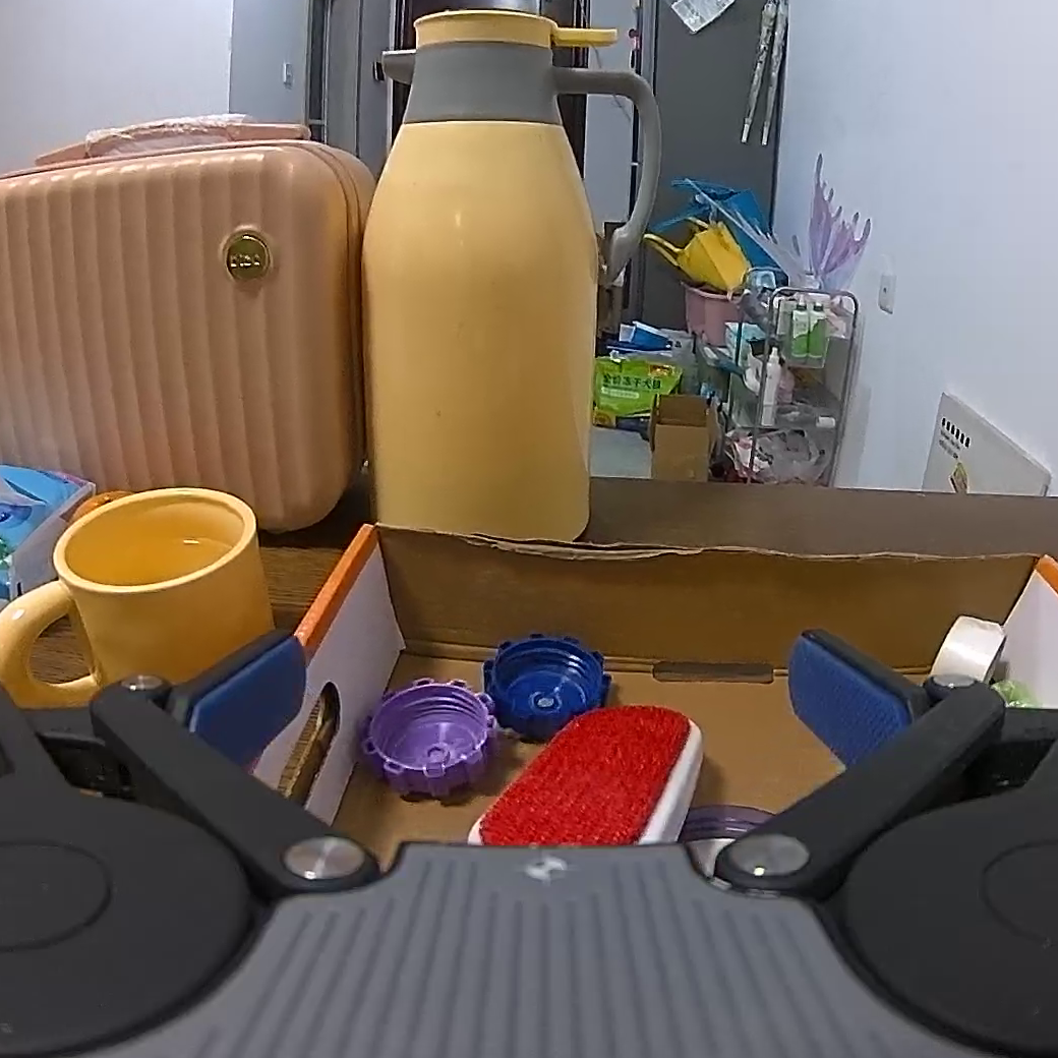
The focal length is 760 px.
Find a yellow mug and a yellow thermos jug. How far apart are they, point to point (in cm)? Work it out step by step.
Yellow mug: at (165, 590), depth ≈ 26.7 cm
Yellow thermos jug: at (487, 265), depth ≈ 38.9 cm
Offset in the image plane ≈ 19.1 cm
Depth offset = 38.9 − 26.7 = 12.2 cm
Distance = √(offset in the image plane² + depth offset²) = √(19.1² + 12.2²) = 22.7 cm
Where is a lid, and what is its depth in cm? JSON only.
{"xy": [543, 683], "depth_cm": 31.9}
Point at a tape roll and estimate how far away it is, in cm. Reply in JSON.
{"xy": [973, 645], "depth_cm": 29.8}
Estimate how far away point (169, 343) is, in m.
0.40
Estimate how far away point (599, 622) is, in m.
0.34
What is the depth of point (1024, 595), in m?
0.32
